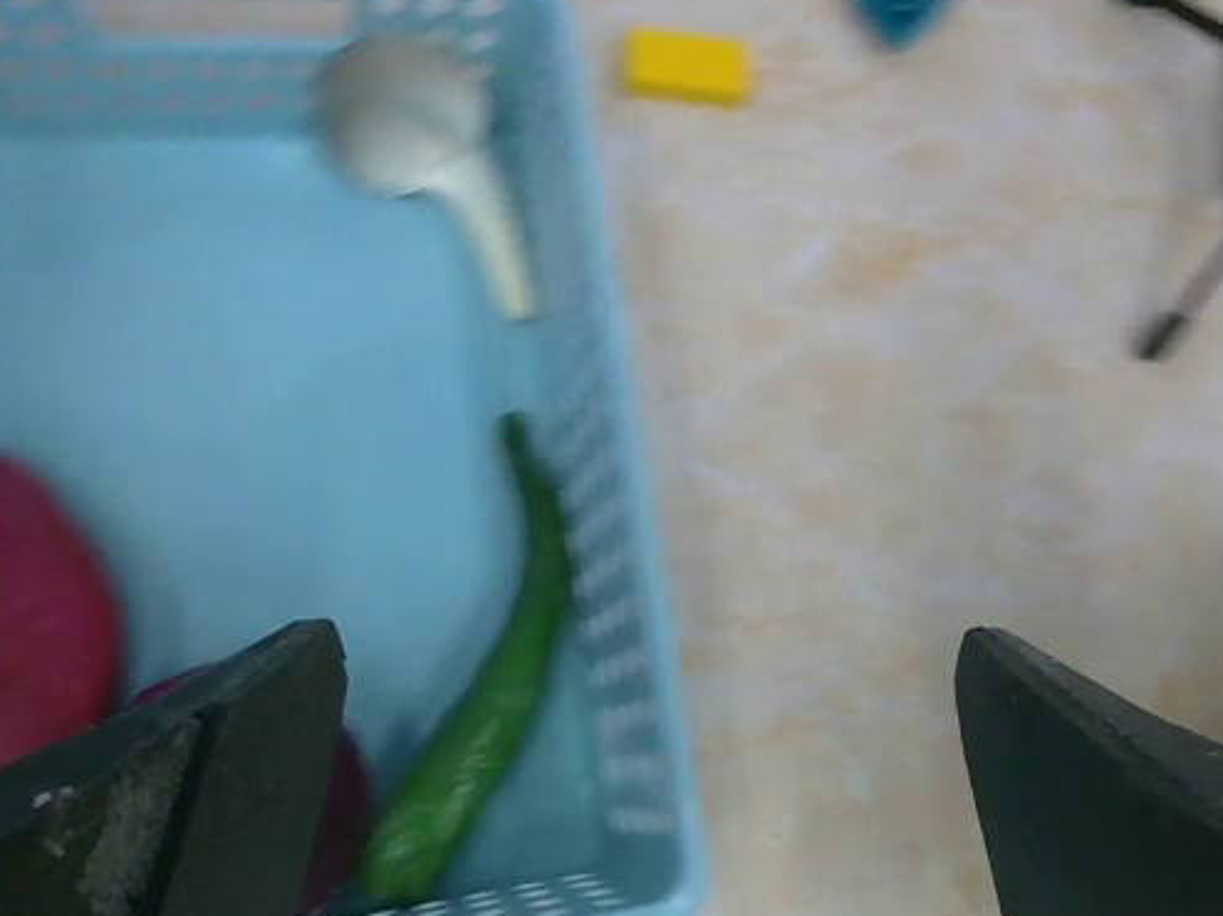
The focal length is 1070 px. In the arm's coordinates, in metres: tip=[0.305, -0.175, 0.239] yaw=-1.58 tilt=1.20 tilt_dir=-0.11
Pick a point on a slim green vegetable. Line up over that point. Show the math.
Slim green vegetable: pixel (481, 734)
Where the gripper would land: (486, 772)
Error right in the image ≈ -0.002 m
Error up in the image ≈ 0.012 m
Image right, in the arm's axes = (cos(yaw), sin(yaw)) = (cos(-1.58), sin(-1.58)) = (-0.009, -1.000)
Image up, in the arm's axes = (-sin(yaw), cos(yaw)) = (1.000, -0.009)
Move = error right · image right + error up · image up = -0.002 · (-0.009, -1.000) + 0.012 · (1.000, -0.009) = (0.012, 0.002) m
Goal = tip + move = (0.305, -0.175) + (0.012, 0.002) = (0.317, -0.173) m
Distance to move = √(0.012² + 0.002²) = 0.012 m
Already lined up (within 0.02 m)? 0.012 < 0.02, so yes
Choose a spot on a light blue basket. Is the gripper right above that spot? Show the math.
Light blue basket: pixel (110, 293)
Where the gripper would land: (486, 772)
Error right in the image ≈ -0.131 m
Error up in the image ≈ 0.156 m
Image right, in the arm's axes = (cos(yaw), sin(yaw)) = (cos(-1.58), sin(-1.58)) = (-0.009, -1.000)
Image up, in the arm's axes = (-sin(yaw), cos(yaw)) = (1.000, -0.009)
Move = error right · image right + error up · image up = -0.131 · (-0.009, -1.000) + 0.156 · (1.000, -0.009) = (0.157, 0.130) m
Goal = tip + move = (0.305, -0.175) + (0.157, 0.130) = (0.462, -0.045) m
Distance to move = √(0.157² + 0.130²) = 0.204 m
Lined up (within 0.02 m)? 0.204 ≥ 0.02, so no
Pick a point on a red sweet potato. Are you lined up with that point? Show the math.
Red sweet potato: pixel (30, 617)
Where the gripper would land: (486, 772)
Error right in the image ≈ -0.127 m
Error up in the image ≈ 0.037 m
Image right, in the arm's axes = (cos(yaw), sin(yaw)) = (cos(-1.58), sin(-1.58)) = (-0.009, -1.000)
Image up, in the arm's axes = (-sin(yaw), cos(yaw)) = (1.000, -0.009)
Move = error right · image right + error up · image up = -0.127 · (-0.009, -1.000) + 0.037 · (1.000, -0.009) = (0.038, 0.127) m
Goal = tip + move = (0.305, -0.175) + (0.038, 0.127) = (0.343, -0.048) m
Distance to move = √(0.038² + 0.127²) = 0.133 m
Lined up (within 0.02 m)? 0.133 ≥ 0.02, so no
